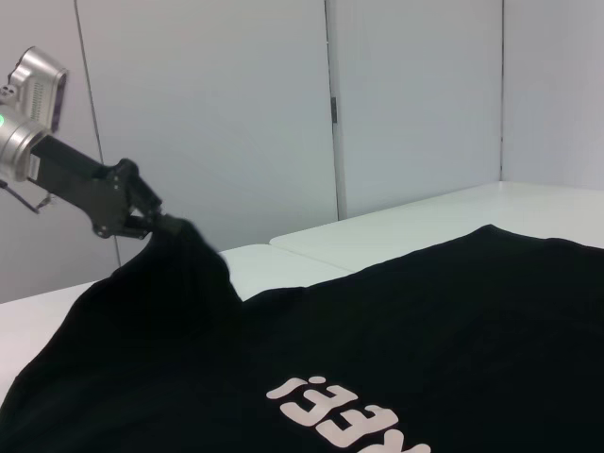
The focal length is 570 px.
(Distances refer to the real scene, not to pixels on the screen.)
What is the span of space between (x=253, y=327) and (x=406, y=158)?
62.4 centimetres

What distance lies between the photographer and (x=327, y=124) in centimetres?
99.1

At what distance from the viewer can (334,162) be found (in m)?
1.014

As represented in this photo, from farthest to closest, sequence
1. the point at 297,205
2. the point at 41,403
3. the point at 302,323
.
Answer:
the point at 297,205, the point at 302,323, the point at 41,403

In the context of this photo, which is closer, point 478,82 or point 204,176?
point 204,176

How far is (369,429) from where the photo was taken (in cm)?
37.7

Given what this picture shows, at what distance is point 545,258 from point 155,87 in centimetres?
61.3

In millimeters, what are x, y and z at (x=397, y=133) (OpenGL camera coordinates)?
(167, 175, -1060)

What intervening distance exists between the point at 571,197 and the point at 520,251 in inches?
14.01

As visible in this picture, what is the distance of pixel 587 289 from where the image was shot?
59.0cm

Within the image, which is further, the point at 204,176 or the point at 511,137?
the point at 511,137

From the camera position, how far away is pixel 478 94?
44.67 inches

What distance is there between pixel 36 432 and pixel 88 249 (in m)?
0.615

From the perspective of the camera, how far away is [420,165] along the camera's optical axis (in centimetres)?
110.1

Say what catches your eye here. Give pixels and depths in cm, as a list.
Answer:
- lettering (344,415): 39.5 cm

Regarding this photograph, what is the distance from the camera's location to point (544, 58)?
1.071 meters

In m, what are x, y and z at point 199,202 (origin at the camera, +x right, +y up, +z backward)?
(-0.179, 0.042, -0.950)

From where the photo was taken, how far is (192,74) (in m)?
0.897
